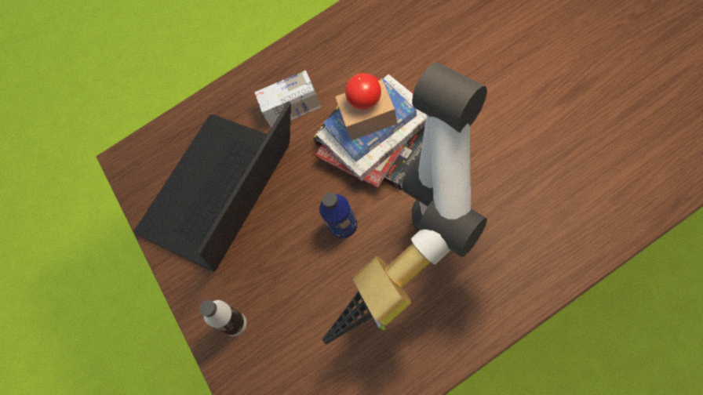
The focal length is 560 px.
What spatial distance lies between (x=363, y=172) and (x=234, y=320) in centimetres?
40.4

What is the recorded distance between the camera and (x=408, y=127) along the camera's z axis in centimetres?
123.2

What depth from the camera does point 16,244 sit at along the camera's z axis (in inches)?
99.02

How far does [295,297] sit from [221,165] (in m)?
0.38

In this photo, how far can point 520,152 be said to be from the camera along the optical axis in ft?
4.03

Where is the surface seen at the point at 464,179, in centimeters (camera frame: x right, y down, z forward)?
(18.5, -2.9, 91.8)

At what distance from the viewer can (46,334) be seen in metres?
2.30

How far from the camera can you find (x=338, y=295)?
1.17 m

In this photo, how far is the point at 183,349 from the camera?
2.16 metres

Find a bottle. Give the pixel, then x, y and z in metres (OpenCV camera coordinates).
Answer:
[338, 215], at (-0.026, 0.037, 1.130)

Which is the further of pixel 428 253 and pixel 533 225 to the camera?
pixel 533 225

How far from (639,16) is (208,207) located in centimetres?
110.1

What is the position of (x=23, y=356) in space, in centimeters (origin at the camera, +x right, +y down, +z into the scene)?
(-132.5, 64.2, 227.7)

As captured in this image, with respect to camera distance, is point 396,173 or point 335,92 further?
point 335,92

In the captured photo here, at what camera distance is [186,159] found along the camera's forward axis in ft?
4.51

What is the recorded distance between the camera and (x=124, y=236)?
242.7 centimetres

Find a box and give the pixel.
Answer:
(290, 92)

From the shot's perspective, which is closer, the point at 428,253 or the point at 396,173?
the point at 428,253

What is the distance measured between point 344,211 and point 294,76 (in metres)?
0.40
